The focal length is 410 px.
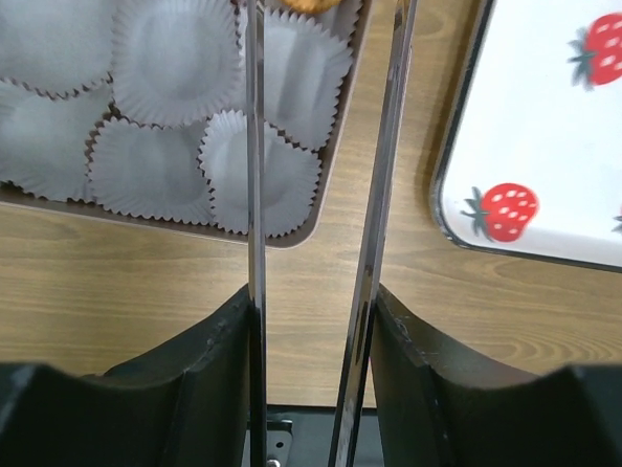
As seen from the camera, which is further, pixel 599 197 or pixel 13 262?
pixel 599 197

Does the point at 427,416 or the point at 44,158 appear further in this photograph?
the point at 44,158

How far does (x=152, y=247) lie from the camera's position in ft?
0.89

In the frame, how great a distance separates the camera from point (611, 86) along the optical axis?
29.7cm

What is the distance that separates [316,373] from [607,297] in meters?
0.28

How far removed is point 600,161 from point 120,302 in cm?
37.3

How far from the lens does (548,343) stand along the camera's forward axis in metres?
0.37

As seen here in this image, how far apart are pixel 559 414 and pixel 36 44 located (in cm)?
25.2

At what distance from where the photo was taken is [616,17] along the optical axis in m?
0.28

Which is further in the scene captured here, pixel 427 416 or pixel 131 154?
pixel 131 154

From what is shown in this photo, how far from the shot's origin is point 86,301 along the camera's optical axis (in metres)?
0.27

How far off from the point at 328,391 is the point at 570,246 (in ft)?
0.76

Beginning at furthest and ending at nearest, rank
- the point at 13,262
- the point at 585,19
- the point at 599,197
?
the point at 599,197 → the point at 585,19 → the point at 13,262

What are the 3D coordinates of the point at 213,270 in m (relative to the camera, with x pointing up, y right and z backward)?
(-0.026, -0.068, -0.284)

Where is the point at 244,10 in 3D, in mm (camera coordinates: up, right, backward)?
(117, -35, -217)

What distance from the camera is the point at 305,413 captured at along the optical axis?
1.104ft

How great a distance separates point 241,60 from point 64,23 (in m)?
0.09

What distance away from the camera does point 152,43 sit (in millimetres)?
214

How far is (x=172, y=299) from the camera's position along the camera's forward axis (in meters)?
0.28

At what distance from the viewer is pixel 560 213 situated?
32.2 cm

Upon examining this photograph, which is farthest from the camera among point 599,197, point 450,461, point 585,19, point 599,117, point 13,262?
point 599,197

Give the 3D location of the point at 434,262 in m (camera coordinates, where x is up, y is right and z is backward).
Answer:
(-0.023, 0.096, -0.317)

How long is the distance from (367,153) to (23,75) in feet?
0.65
